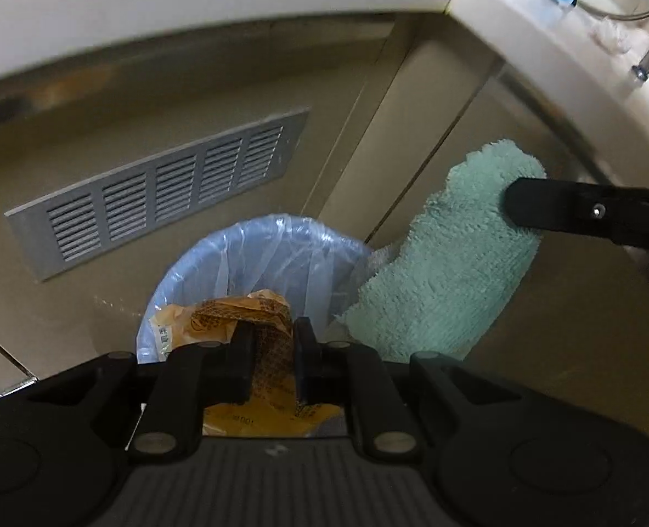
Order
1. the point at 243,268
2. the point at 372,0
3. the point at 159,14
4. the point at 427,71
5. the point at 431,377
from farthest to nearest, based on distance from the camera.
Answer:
1. the point at 243,268
2. the point at 427,71
3. the point at 372,0
4. the point at 159,14
5. the point at 431,377

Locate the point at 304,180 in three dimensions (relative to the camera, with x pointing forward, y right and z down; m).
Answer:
(0.402, -0.019, -0.083)

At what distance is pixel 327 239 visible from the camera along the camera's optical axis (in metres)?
0.371

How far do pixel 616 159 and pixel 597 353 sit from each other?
177 mm

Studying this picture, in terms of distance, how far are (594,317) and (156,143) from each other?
14.17 inches

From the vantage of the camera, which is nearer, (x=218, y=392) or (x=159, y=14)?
(x=218, y=392)

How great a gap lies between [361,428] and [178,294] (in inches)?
10.49

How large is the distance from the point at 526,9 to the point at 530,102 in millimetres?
75

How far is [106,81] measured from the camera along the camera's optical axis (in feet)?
0.514

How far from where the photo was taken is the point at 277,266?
0.387m

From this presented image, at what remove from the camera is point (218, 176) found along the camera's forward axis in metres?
0.292

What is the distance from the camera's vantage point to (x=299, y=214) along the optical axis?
1.536ft

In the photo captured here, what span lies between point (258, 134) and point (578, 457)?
276 mm

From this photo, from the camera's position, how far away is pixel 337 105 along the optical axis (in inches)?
12.64

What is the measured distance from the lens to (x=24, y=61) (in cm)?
10.0

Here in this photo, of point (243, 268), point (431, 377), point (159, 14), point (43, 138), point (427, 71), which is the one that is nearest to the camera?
point (431, 377)

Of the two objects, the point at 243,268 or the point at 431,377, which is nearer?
the point at 431,377

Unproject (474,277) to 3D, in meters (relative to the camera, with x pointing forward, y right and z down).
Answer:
(0.145, 0.055, 0.006)

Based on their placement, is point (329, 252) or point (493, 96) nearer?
point (493, 96)

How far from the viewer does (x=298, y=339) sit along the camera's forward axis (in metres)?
0.118

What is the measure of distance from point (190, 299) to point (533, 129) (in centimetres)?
30.8

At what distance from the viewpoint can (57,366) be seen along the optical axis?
14.04 inches

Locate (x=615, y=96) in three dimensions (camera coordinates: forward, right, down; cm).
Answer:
(20.6, 19.9, -10.3)
